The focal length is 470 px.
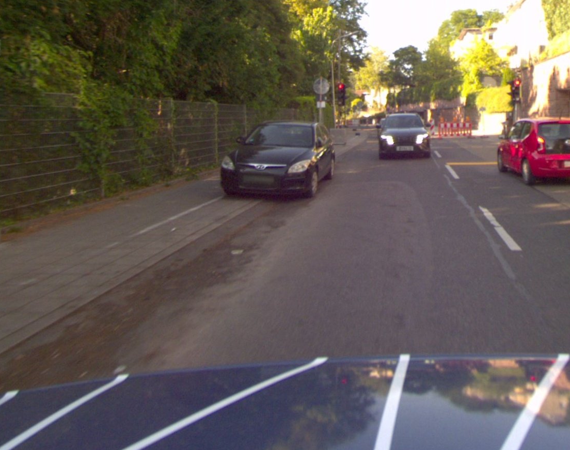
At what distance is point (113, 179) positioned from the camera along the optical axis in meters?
10.3

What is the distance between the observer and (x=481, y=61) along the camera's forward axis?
4172 cm

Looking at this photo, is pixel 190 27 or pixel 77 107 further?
pixel 190 27

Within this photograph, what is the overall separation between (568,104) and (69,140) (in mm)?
17423

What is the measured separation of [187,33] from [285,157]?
466cm

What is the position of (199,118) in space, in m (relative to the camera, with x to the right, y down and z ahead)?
(-2.18, -2.85, 13.20)

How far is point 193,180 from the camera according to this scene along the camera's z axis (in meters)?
12.2

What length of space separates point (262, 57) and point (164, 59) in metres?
9.02

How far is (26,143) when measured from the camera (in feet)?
27.4

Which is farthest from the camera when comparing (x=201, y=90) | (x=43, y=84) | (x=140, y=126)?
(x=201, y=90)

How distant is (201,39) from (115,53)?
8.45 ft

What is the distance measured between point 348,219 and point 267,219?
1.45 m

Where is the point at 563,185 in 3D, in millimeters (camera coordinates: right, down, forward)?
(6127, -714, 9430)

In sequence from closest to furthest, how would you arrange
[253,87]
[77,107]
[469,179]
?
[77,107], [469,179], [253,87]

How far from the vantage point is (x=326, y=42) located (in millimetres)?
37350

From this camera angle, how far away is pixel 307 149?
10892 mm

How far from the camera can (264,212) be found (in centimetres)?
886

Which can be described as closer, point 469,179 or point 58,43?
point 58,43

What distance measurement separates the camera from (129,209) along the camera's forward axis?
9499 millimetres

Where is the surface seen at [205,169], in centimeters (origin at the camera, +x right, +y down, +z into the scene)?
(-197, -150, 1333)

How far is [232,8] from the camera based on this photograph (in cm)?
1418

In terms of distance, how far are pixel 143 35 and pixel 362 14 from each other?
4565 centimetres

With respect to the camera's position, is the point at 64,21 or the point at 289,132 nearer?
the point at 64,21
